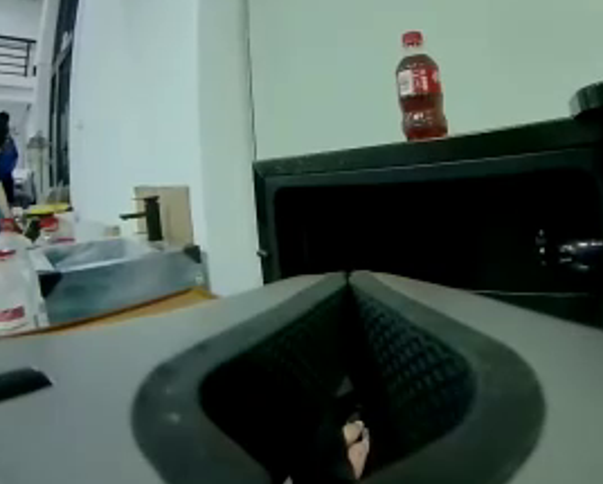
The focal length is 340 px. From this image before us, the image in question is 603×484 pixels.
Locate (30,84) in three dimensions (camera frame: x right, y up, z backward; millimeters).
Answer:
(-4243, 1992, -4163)

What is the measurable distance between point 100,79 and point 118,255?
1.39 meters

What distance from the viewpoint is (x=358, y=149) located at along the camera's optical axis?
0.964 ft

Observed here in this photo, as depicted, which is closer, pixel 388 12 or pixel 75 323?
pixel 388 12

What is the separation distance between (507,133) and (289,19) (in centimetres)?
111.1

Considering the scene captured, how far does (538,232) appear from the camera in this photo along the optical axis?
0.26 metres

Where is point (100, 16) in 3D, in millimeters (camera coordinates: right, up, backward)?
(-1570, 1509, -1968)

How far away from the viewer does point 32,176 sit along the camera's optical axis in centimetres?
402.8

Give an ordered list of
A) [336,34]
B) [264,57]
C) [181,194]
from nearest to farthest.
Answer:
[336,34] → [264,57] → [181,194]

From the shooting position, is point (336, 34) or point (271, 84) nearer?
point (336, 34)

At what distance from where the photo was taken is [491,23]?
60.3 cm

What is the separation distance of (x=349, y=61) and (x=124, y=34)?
1.52 meters

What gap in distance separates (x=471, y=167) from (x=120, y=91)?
6.651ft

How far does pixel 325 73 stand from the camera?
98.1cm

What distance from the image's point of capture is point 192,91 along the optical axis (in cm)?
116.0

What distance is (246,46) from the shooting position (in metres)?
1.22

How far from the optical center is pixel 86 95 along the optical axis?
7.387 feet

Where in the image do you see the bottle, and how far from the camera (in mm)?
[417, 91], 388 mm

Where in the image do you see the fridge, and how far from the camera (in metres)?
[520,196], 0.258 metres
